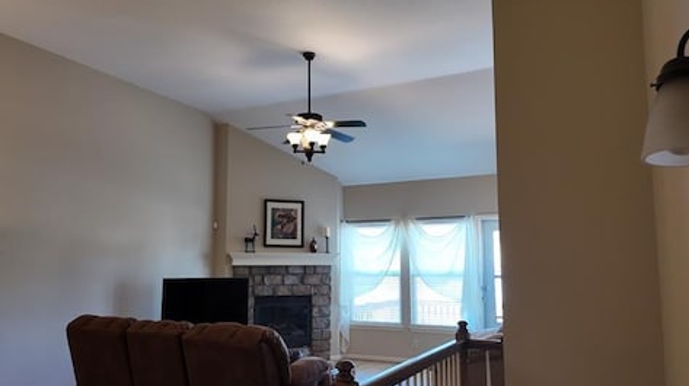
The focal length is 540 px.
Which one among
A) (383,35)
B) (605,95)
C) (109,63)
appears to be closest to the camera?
(605,95)

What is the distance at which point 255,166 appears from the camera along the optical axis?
25.5 ft

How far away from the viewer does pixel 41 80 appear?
17.4 ft

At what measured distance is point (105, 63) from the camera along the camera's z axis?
18.6 ft

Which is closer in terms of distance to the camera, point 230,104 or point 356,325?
point 230,104

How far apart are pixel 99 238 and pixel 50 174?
0.87 metres

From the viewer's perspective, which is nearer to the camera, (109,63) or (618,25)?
(618,25)

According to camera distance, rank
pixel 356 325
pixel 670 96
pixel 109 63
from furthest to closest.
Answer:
pixel 356 325 → pixel 109 63 → pixel 670 96

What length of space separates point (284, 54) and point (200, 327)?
273 cm

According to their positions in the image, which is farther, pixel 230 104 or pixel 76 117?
pixel 230 104

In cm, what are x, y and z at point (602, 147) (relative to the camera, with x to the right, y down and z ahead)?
(115, -20, 245)

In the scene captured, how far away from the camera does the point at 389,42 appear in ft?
16.3

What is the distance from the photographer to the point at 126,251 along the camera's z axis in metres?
6.17

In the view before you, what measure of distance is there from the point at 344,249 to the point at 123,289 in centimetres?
355

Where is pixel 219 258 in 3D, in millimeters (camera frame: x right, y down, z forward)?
(-1743, 913, 7490)

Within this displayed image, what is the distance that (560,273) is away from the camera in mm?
2461

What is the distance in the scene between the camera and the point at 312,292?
314 inches

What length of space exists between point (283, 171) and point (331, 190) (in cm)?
90

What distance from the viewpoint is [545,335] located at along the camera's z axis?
8.08 ft

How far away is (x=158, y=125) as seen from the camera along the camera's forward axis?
6.68 meters

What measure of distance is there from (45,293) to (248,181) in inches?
123

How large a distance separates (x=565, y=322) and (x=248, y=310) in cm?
537

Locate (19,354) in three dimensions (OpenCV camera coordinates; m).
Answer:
(-3.00, 1.49, 4.93)
